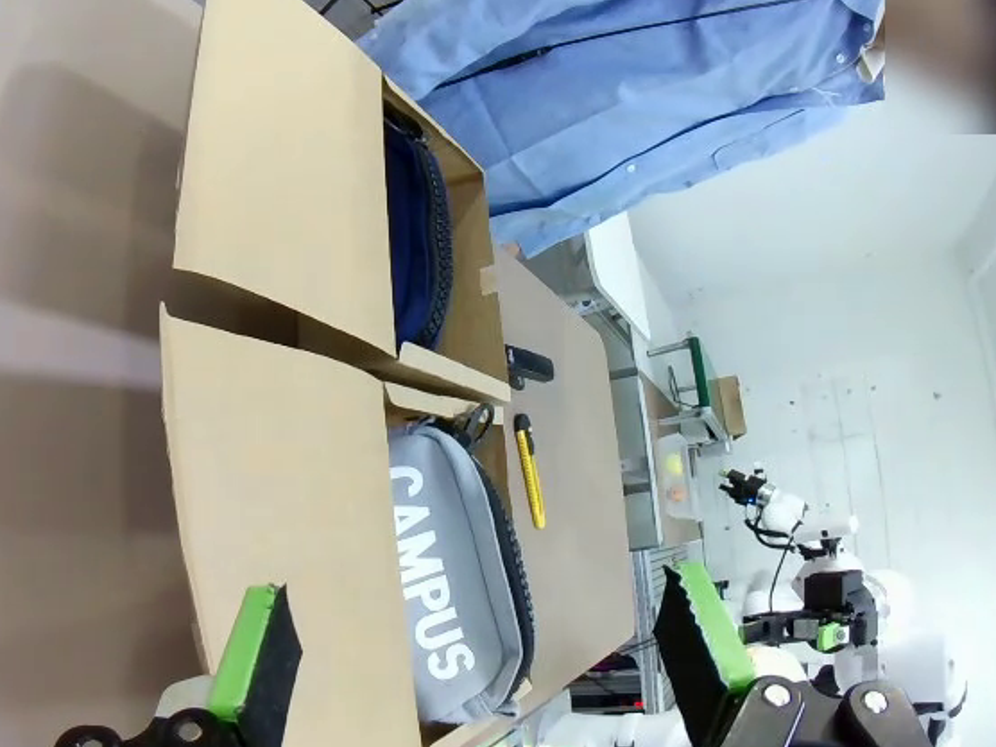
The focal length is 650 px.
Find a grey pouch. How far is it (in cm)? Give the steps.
Pixel: (446, 579)
Edge pixels: (444, 430), (482, 717)
Apparent span = √((482 − 444)² + (717 − 430)²) = 290 px
Real span ≈ 18.6 cm
Distance = focal length × real span ÷ apparent span = 650 × 18.6 ÷ 290 = 41.7 cm
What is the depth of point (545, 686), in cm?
75.5
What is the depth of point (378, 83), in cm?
44.3
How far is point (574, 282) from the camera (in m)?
1.566
